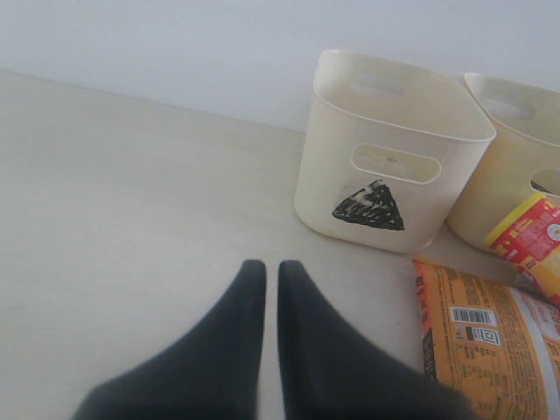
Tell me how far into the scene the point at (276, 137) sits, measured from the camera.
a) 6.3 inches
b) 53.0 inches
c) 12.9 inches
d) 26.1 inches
d
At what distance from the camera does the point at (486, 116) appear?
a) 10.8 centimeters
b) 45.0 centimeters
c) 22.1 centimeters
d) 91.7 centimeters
b
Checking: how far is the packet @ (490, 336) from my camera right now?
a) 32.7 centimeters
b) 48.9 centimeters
a
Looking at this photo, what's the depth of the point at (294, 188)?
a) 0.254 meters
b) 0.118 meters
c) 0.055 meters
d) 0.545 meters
d
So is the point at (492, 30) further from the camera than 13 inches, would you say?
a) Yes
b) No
a
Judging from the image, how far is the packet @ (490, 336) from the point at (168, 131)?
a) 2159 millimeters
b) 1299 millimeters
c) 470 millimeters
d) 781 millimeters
c
